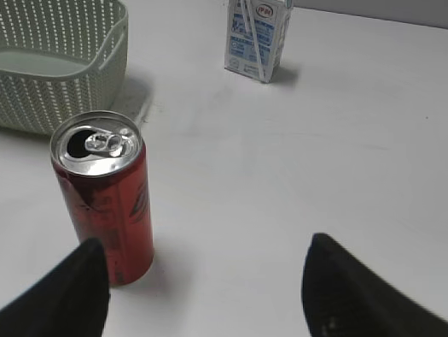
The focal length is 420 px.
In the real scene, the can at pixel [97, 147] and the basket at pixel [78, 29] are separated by 0.31 meters, point to point.
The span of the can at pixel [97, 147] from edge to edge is 0.05 meters.
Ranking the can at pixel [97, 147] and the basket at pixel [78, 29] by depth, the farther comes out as the basket.
